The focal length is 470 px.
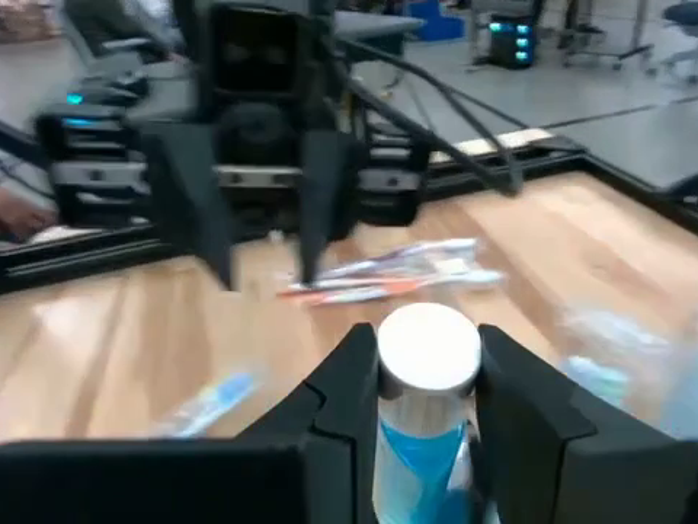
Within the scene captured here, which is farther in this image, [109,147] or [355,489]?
[109,147]

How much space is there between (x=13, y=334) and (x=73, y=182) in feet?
1.111

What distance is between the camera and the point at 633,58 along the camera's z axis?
4.207 meters

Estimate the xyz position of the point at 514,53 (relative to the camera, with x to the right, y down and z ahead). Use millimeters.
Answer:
(1616, -2039, 4502)

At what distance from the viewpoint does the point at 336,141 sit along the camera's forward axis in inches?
8.72

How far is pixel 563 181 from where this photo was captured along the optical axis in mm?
609

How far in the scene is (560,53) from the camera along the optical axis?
464.4 centimetres

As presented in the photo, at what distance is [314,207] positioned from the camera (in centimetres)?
20.2

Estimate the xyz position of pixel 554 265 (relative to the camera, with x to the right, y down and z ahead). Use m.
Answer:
(0.204, 0.004, 0.455)

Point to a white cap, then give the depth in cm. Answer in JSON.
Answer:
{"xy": [428, 351], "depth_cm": 9.9}

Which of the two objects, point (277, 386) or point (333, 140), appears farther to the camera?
point (277, 386)

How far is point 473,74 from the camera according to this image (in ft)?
14.877

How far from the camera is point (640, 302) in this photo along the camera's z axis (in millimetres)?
396

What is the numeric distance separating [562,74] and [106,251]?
15.087ft

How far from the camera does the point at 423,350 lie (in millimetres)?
99

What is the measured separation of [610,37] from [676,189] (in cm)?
493.5

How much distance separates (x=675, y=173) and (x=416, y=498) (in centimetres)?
291.8

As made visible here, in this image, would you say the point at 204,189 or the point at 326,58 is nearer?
the point at 204,189
